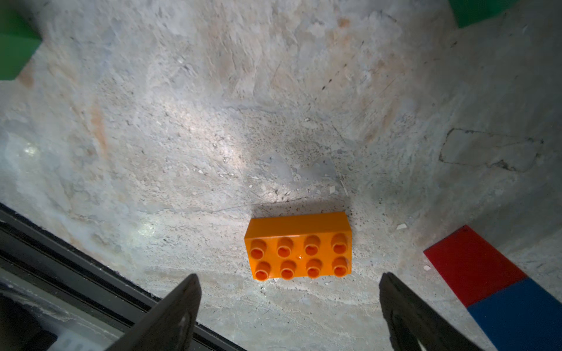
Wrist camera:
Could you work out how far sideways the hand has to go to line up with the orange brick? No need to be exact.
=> 5 millimetres right
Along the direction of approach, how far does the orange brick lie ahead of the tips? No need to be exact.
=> 26 millimetres
